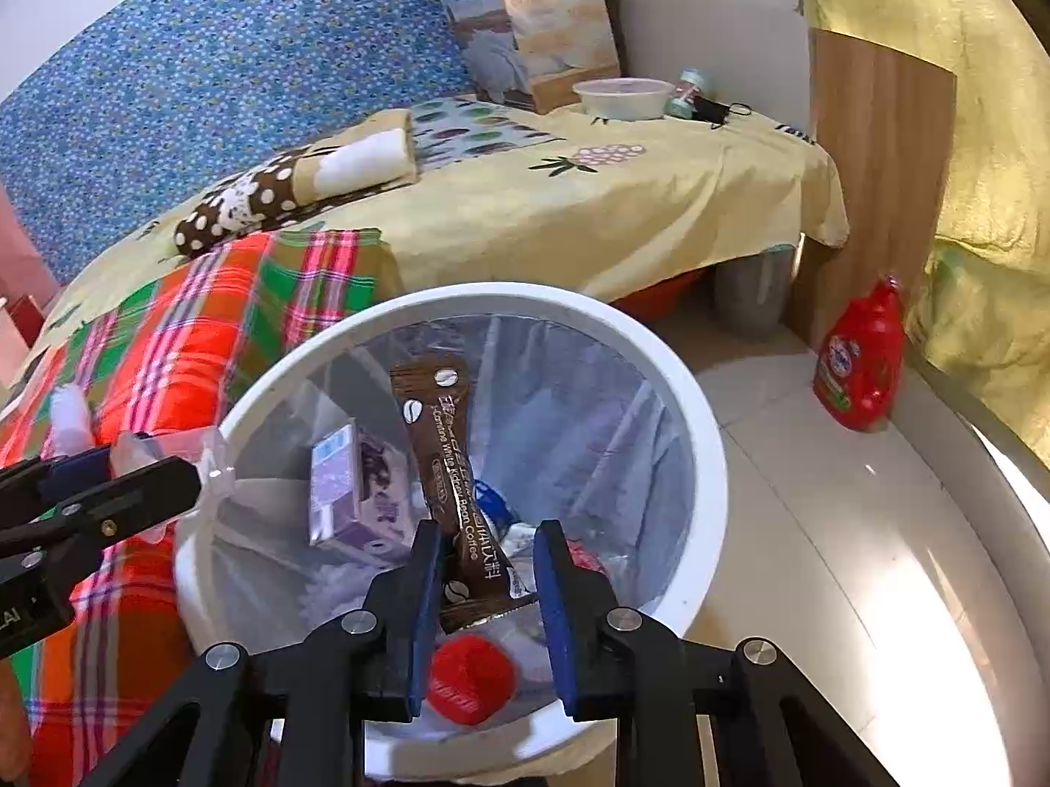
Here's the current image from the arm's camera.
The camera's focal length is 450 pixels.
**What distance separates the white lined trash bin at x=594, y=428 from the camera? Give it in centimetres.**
24.4 centimetres

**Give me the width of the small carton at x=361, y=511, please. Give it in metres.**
0.056 metres

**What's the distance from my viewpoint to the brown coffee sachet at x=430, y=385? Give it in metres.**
0.143 metres

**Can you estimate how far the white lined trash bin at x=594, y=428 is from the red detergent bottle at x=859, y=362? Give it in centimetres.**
70.1 centimetres

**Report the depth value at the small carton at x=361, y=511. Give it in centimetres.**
21.4 centimetres

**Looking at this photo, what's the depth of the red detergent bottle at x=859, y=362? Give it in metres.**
0.584 metres

